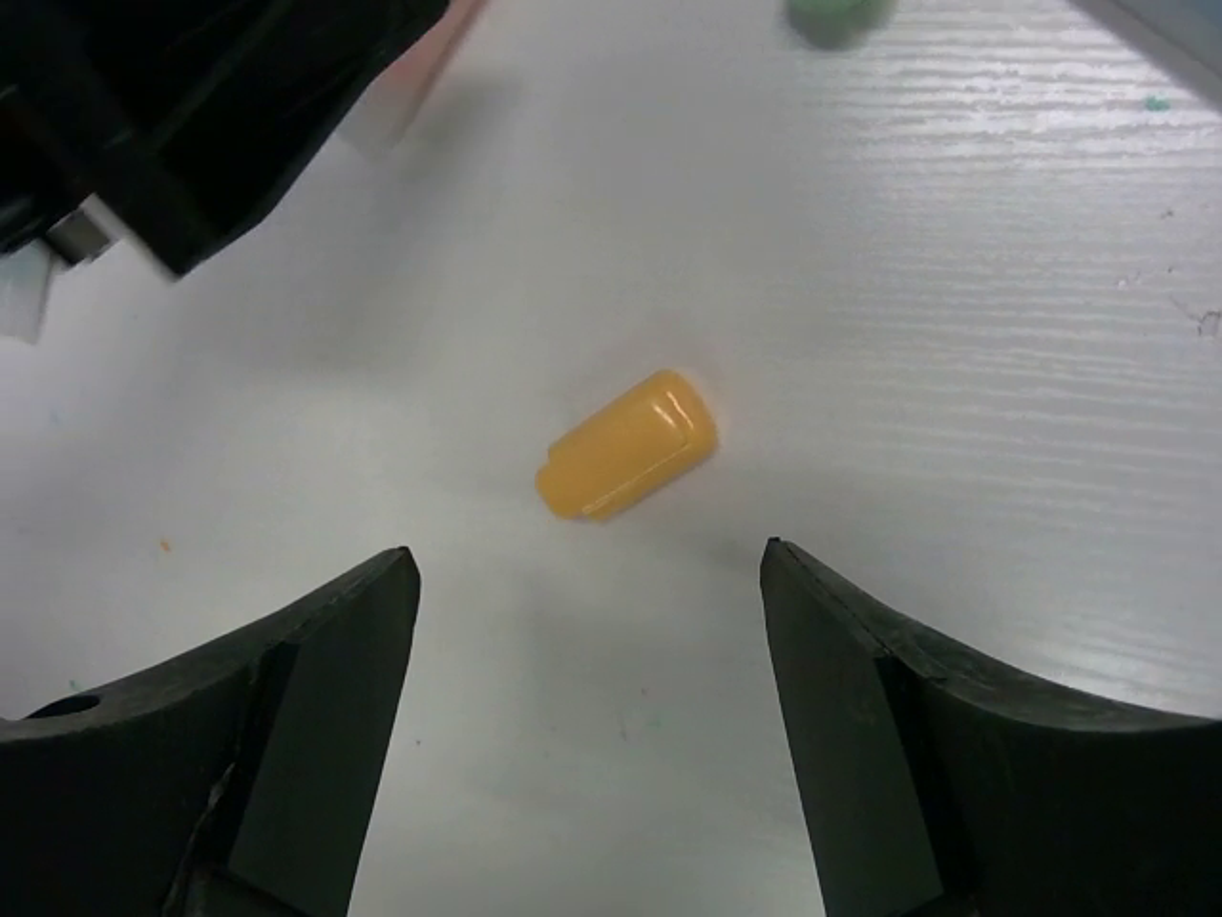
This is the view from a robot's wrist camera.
<question>Measure longest side of the orange cap.</question>
<answer>49 millimetres</answer>
<question>What's the actual width across the orange cap?</question>
<answer>25 millimetres</answer>
